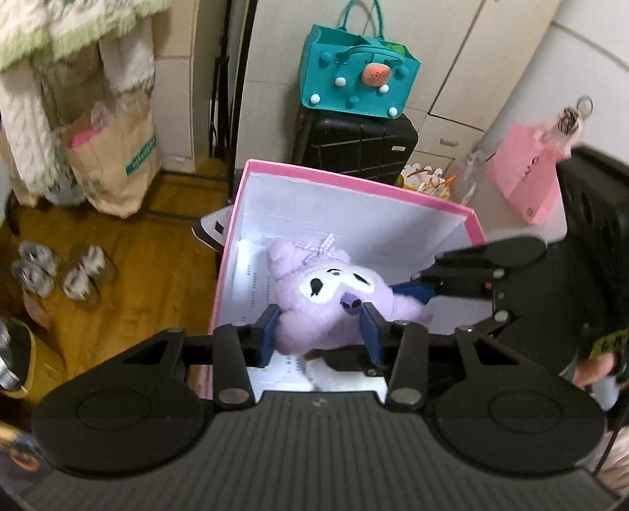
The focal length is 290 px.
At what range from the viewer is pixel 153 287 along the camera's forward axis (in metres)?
0.882

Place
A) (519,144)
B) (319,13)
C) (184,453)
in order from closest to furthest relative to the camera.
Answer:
(184,453) → (319,13) → (519,144)

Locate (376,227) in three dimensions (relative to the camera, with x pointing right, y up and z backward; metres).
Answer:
(0.053, 0.014, -0.261)

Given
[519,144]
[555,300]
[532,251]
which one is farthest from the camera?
[519,144]

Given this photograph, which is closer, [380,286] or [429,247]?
[380,286]

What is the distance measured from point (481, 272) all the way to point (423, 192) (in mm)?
1099

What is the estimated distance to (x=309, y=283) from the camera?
0.538ft

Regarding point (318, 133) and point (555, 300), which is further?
point (318, 133)

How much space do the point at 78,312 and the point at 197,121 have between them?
84.6 cm

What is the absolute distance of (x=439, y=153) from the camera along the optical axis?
1179mm

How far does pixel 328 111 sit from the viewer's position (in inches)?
29.41

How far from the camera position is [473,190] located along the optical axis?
44.82 inches

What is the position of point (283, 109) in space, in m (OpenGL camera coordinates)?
(-0.116, 0.445, -0.904)

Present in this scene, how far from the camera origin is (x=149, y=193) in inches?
42.28

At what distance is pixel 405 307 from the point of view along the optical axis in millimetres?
187

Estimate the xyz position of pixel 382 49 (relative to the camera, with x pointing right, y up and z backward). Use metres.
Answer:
(0.136, 0.407, -0.510)

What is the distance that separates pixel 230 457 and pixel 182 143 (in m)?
1.235

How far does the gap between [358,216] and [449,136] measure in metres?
1.087

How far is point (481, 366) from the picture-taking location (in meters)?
0.067

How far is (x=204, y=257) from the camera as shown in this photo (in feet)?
3.272

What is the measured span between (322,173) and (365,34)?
2.523 ft

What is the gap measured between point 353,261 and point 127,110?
813 mm
